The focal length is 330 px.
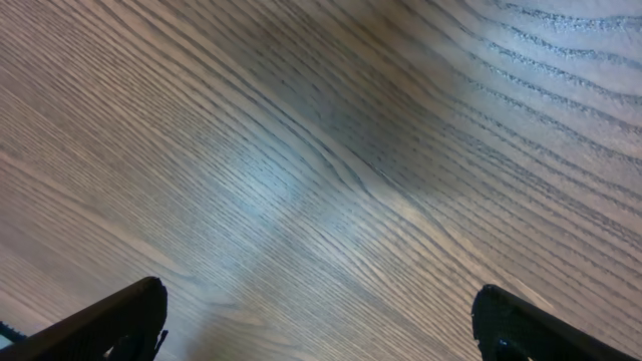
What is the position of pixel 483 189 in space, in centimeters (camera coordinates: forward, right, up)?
(16.4, 8.1, -0.4)

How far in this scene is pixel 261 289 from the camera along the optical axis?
0.239 metres

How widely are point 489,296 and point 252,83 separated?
0.453ft

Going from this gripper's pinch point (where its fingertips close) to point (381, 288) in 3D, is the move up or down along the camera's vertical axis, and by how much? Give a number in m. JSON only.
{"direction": "down", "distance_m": 0.036}

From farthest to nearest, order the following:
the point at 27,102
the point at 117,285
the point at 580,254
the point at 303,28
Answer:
the point at 117,285
the point at 27,102
the point at 580,254
the point at 303,28

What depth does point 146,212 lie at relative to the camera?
0.228 metres

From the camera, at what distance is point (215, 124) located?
0.182m

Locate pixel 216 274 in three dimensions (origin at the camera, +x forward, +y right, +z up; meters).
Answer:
(0.243, -0.079, -0.069)

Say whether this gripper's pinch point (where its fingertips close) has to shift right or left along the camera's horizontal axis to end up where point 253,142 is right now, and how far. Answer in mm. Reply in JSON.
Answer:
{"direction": "left", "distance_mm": 37}

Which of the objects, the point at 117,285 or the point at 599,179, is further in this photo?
the point at 117,285

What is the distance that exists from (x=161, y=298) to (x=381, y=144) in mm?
117

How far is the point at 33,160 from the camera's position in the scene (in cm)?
23.0

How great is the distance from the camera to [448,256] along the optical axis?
187mm

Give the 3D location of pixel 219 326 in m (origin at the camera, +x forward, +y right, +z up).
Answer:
(0.274, -0.087, -0.123)

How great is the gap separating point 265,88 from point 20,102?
0.170 metres

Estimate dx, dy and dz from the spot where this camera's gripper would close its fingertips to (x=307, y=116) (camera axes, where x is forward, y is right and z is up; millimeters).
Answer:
(72, -6, 67)

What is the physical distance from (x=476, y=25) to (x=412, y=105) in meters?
0.041

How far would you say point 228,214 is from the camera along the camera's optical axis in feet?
0.692

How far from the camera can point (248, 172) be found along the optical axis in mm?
192

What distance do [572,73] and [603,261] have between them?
0.102 m

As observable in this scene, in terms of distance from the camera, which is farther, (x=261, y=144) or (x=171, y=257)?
(x=171, y=257)

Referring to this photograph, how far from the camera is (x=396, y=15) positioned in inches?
5.37

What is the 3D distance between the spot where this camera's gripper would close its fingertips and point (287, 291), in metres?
0.147

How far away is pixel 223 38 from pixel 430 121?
10.8cm

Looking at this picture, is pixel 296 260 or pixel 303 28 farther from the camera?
pixel 296 260

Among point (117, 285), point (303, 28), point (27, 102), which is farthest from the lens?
point (117, 285)

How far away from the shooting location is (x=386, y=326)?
0.227 meters
